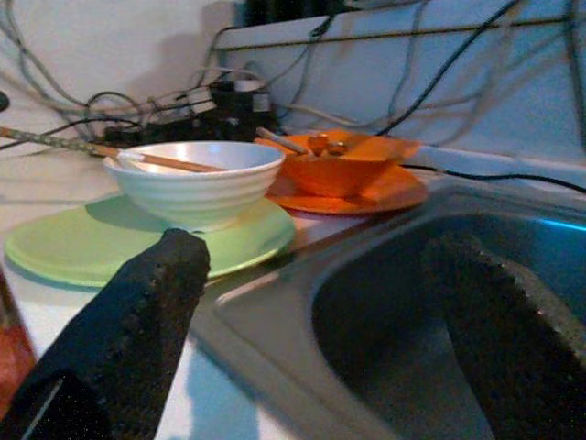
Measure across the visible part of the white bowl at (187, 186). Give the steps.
Actual size ≈ 12.2 cm
Endpoints: (119, 186), (268, 186)
Size in pixels = 268 − 119 = 149 px
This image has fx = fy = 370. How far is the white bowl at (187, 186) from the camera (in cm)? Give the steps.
Depth = focal length × actual size ÷ size in pixels = 370 × 12.2 ÷ 149 = 30.3 cm
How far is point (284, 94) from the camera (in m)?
0.775
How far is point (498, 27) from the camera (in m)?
0.446
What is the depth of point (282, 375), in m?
0.188
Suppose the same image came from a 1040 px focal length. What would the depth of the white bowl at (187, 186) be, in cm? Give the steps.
Depth = focal length × actual size ÷ size in pixels = 1040 × 12.2 ÷ 149 = 85.2 cm
